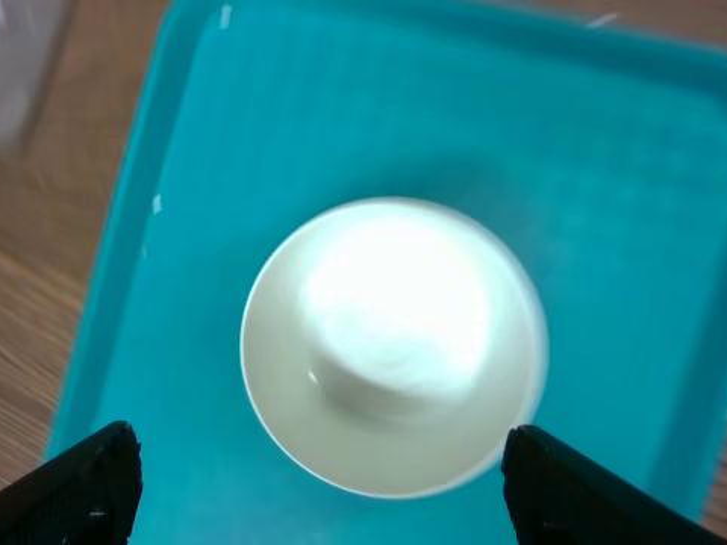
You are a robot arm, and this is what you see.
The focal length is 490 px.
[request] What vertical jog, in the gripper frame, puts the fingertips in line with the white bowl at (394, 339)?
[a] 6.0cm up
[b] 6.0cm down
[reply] b
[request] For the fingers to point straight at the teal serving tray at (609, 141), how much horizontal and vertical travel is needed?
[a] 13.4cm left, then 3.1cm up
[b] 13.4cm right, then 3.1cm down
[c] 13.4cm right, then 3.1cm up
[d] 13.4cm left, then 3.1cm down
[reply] c
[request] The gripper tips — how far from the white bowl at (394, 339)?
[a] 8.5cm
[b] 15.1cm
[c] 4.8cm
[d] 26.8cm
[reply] b
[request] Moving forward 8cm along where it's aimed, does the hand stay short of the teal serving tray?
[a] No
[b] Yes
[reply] b
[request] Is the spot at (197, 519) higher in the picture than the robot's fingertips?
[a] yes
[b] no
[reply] b
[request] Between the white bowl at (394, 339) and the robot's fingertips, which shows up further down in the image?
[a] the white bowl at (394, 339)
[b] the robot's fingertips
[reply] b
